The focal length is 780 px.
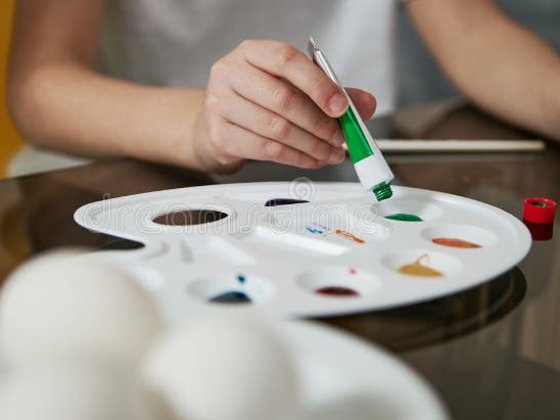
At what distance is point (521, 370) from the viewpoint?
342 millimetres

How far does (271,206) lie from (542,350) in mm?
211

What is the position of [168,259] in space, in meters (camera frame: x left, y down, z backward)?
(0.06, 0.03, -0.41)

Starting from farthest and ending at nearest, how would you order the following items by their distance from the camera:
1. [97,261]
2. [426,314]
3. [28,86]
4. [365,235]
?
[28,86] > [365,235] > [426,314] > [97,261]

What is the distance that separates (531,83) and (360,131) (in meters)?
0.33

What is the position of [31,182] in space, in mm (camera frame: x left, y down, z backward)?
(185, -21, -573)

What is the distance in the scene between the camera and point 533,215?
0.52 metres

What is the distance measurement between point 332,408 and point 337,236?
0.66 feet

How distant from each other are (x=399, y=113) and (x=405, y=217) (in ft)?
1.10

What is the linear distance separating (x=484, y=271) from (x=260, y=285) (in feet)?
0.38

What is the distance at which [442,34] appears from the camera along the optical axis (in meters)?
0.93

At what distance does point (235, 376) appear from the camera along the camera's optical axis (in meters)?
0.22

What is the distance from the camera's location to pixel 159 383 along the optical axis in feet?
0.74

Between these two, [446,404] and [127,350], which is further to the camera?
[446,404]

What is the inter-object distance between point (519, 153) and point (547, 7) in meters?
1.46

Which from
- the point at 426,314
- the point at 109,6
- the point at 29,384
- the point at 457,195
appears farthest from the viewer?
the point at 109,6

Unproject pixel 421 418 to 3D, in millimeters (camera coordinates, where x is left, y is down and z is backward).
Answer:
(-44, 64, -244)

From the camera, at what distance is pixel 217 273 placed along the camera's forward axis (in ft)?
1.30

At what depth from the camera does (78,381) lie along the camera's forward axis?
21 cm

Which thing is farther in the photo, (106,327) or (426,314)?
(426,314)

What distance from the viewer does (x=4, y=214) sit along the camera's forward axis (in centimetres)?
51

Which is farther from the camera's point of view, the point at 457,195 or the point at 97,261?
the point at 457,195

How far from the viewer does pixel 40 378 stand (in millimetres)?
212
